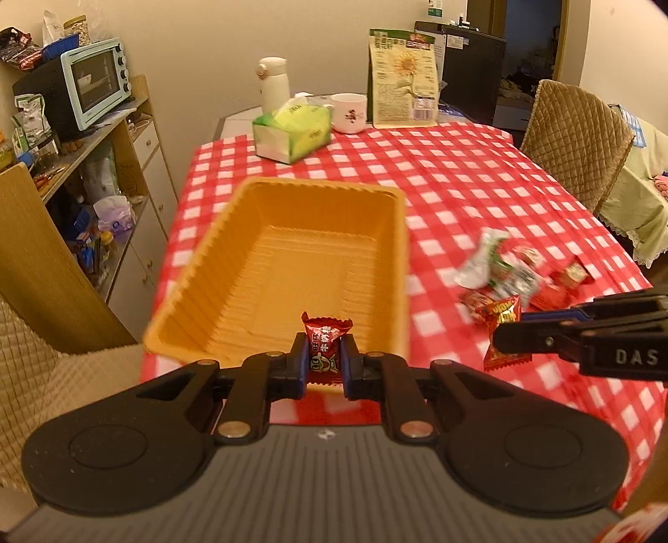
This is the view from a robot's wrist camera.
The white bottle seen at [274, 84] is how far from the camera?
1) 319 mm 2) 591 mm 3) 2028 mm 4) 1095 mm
2
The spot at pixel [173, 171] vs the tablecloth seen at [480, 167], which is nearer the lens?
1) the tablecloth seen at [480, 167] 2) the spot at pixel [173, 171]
1
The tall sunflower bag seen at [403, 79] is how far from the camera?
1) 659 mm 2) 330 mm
1
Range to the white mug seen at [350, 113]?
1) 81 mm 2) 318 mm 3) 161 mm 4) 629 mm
4
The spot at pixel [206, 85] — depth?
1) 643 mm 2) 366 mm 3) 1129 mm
3
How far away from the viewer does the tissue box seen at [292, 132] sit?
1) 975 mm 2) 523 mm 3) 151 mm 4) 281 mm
2
